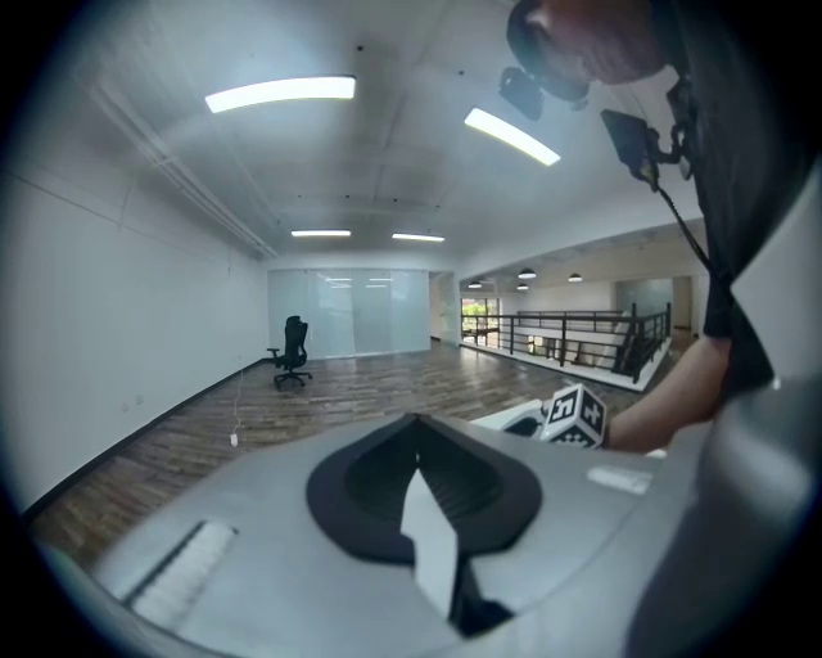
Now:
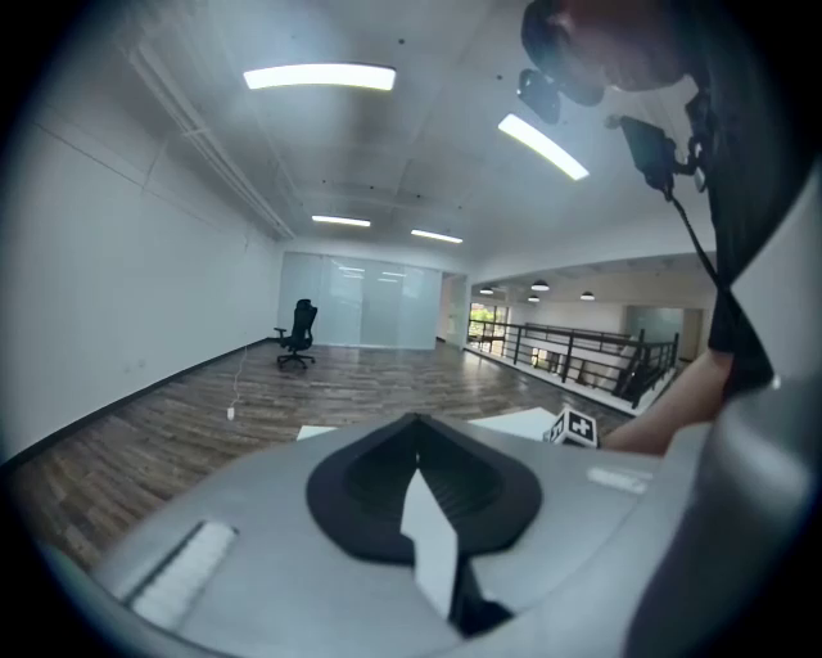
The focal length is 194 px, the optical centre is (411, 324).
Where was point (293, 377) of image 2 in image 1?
[292, 395]
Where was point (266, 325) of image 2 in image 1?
[259, 347]
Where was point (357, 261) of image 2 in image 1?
[343, 271]
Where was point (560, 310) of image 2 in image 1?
[550, 295]
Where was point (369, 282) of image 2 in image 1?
[357, 290]
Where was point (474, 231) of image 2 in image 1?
[455, 228]
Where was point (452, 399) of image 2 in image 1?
[453, 397]
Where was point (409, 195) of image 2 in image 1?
[386, 200]
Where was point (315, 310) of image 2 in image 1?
[305, 325]
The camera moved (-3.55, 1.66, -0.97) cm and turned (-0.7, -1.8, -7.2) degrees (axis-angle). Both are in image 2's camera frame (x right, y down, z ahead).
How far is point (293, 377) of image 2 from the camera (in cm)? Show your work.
Match in image 1: (292, 395)
Lens distortion: too large to triangulate
Depth by eye ≈ 238.2 cm
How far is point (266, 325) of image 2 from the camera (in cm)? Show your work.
Match in image 1: (259, 347)
Lens distortion: too large to triangulate
Depth by eye ≈ 378.6 cm
